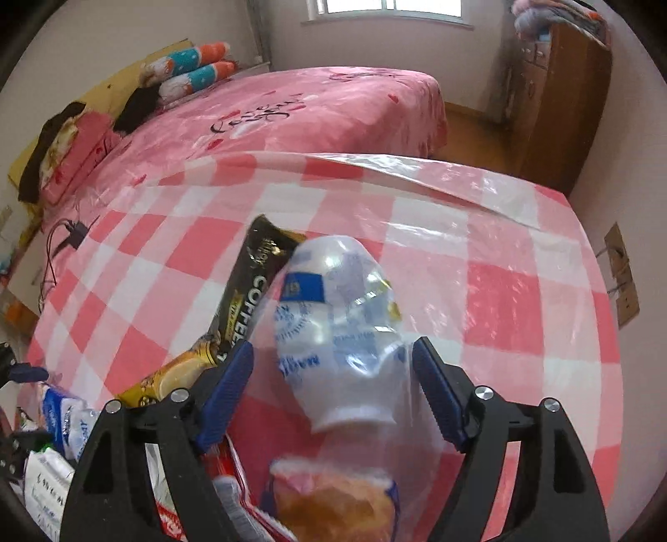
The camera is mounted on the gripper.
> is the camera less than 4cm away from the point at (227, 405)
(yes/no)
No
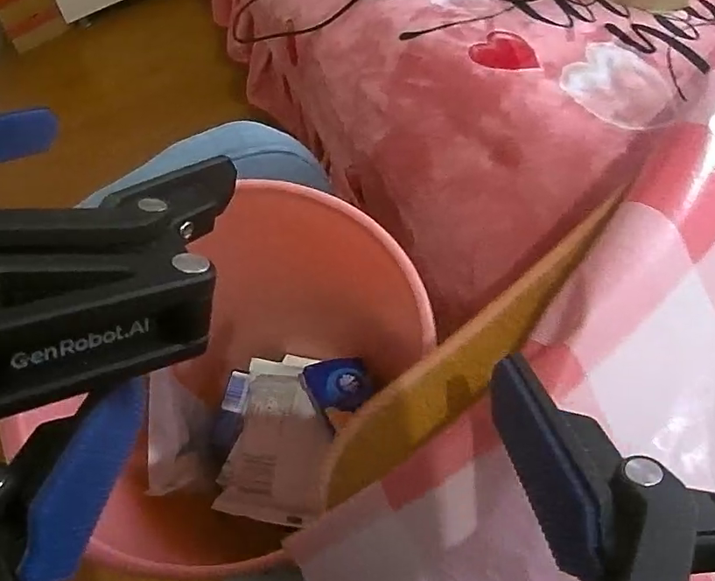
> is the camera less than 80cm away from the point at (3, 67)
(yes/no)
No
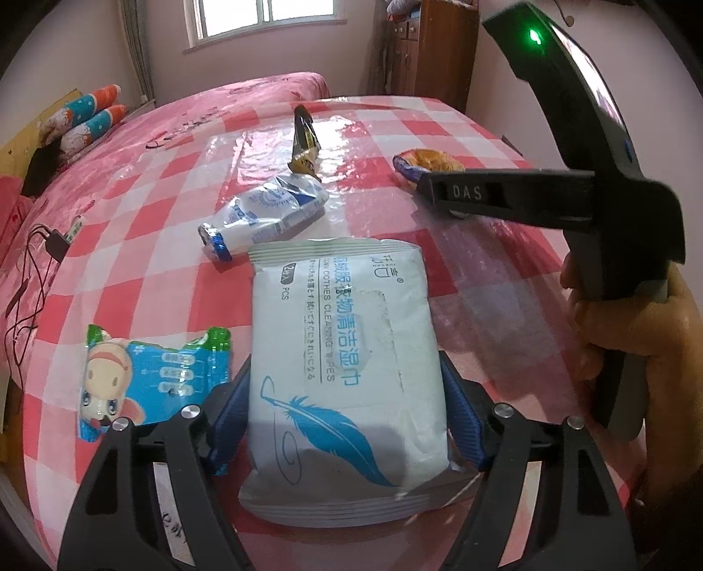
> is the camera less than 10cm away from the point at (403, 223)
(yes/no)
No
